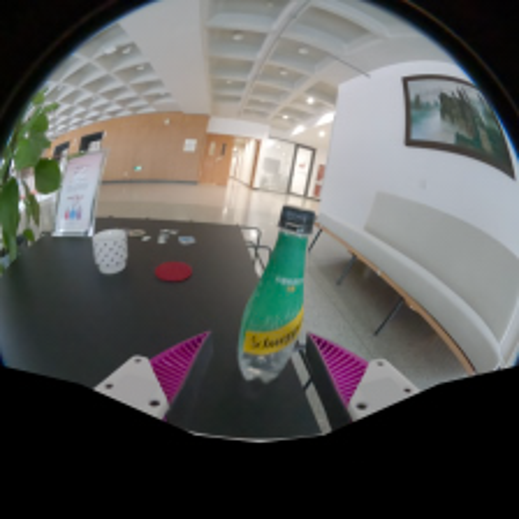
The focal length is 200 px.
The green plastic bottle at 279,297 less wide than 0.9 inches? -> no
Work out how far the green plastic bottle at 279,297 is from the camera's viewpoint. -> The scene depth at the green plastic bottle at 279,297 is 7.2 inches.
What's the z-distance of the white cup at 110,251 from the camera? -> From where the picture was taken, the white cup at 110,251 is about 13.8 inches away.
Which one is closer to the lens, the dark table at 93,313 or the red coaster at 172,272, in this image? -> Looking at the dark table at 93,313 and the red coaster at 172,272, what sits nearer the lens is the dark table.
How distant is the dark table at 93,313 from the red coaster at 172,272? -> The distance separating the red coaster at 172,272 and the dark table at 93,313 is roughly 8.7 inches.
